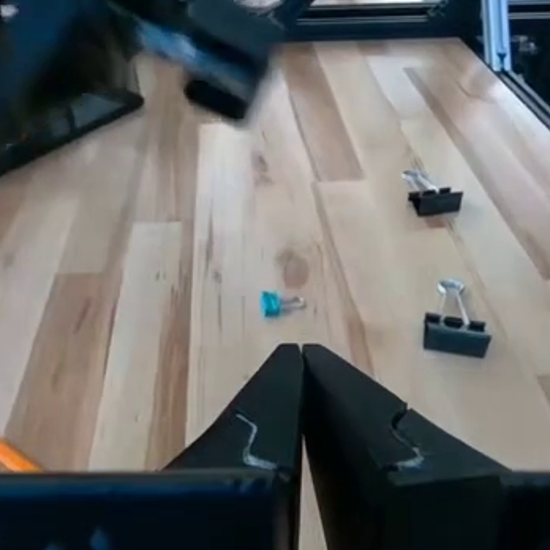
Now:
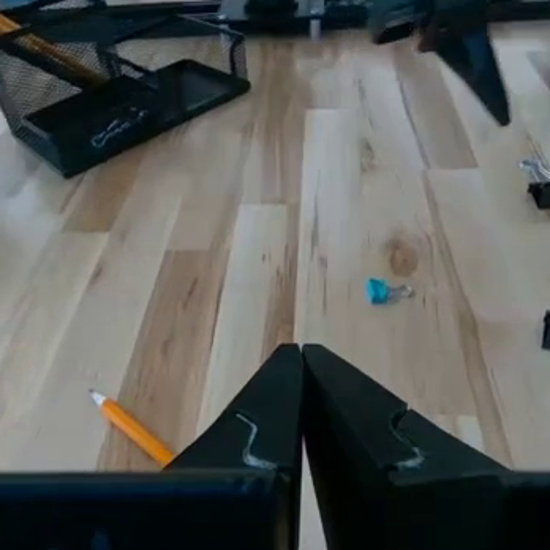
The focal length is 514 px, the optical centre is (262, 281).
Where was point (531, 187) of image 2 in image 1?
[411, 196]
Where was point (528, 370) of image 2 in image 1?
[411, 370]
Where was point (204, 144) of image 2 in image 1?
[96, 162]
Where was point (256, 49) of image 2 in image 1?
[149, 66]
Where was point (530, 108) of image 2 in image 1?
[409, 121]
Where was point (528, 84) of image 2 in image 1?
[408, 98]
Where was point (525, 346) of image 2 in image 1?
[408, 348]
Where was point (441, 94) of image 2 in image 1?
[330, 108]
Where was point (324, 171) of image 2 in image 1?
[219, 186]
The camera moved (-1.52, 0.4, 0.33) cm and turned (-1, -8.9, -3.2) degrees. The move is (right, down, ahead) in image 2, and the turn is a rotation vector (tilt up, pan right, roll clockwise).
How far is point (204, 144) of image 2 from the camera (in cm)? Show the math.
Same point in image 1: (96, 162)
Lens distortion: small
Without the rotation = (96, 162) rotated by (1, 8.9, 3.2) degrees = (187, 150)
Parallax in x = 187 - 204 = -17 px
Pixels from centre = 187 - 262 = -75 px
Depth = (focal length * move right - pixels from centre * move ahead) / parallax = (514 * (-1.52) - (-75) * 0.33) / (-17) = (-781.28 - (-24.75)) / (-17) = -756.53 / (-17) = 44.5 cm
